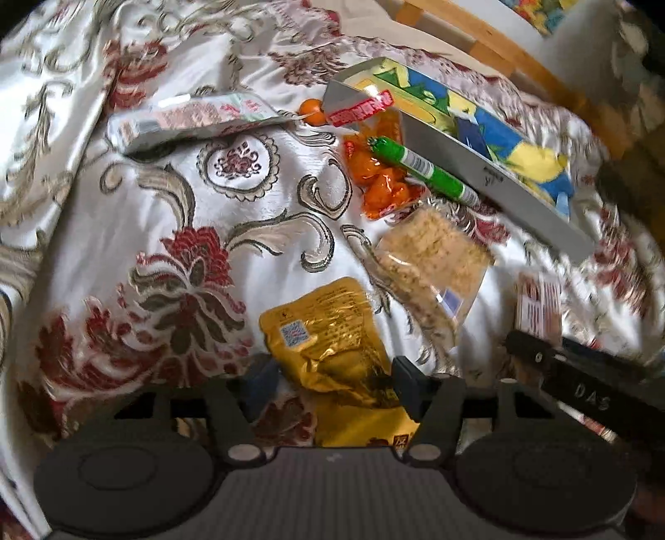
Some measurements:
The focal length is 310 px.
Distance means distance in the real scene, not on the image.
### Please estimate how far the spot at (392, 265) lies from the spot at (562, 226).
around 22.8 centimetres

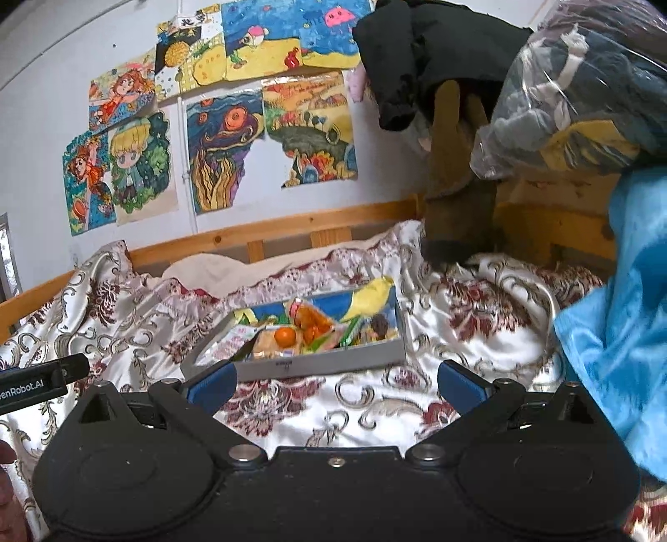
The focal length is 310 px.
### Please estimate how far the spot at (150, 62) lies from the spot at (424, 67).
around 91.4 centimetres

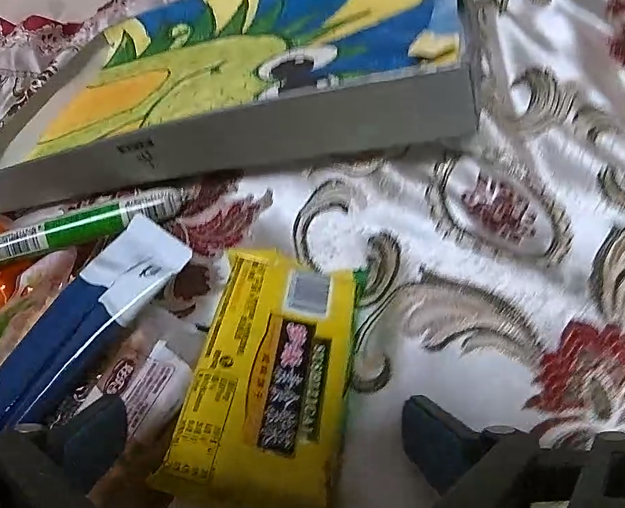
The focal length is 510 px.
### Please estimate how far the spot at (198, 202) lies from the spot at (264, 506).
around 17.8 centimetres

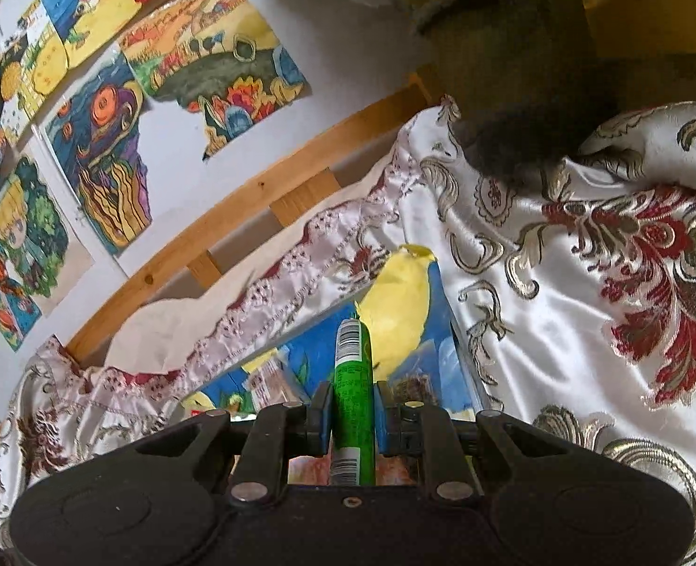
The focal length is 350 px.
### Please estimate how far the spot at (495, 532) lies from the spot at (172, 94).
around 72.8 centimetres

